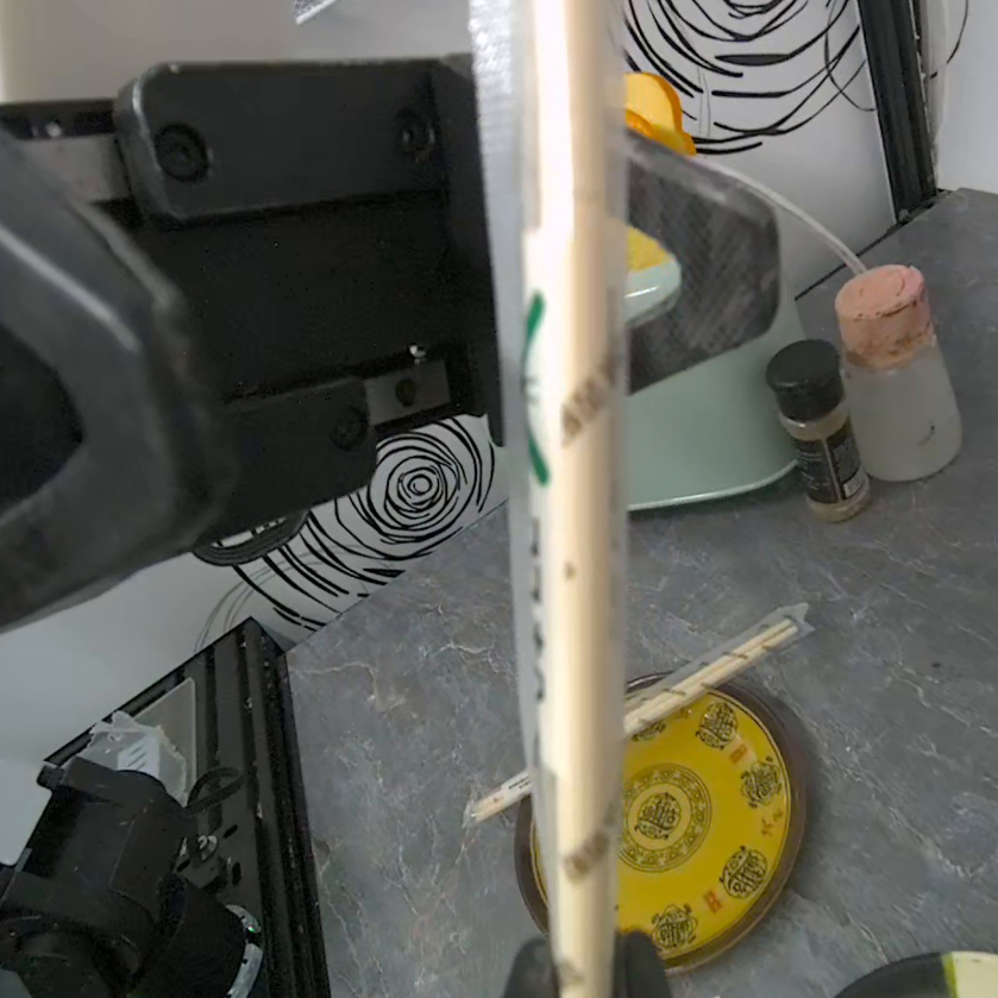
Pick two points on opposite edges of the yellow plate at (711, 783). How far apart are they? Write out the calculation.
Physical size ~ 12.8 cm
Edges: (705, 960), (720, 688)
Size in the image = sqrt((720 - 705)**2 + (960 - 688)**2) = 272 px
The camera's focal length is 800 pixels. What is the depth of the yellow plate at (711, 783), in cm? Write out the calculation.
Depth = focal length * physical size / size in the image = 800 * 12.8 / 272 = 37.6 cm
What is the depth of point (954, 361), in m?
0.556
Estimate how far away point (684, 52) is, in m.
0.650
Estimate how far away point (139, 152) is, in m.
0.108
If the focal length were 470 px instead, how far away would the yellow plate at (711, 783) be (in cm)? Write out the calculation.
Depth = focal length * physical size / size in the image = 470 * 12.8 / 272 = 22.1 cm
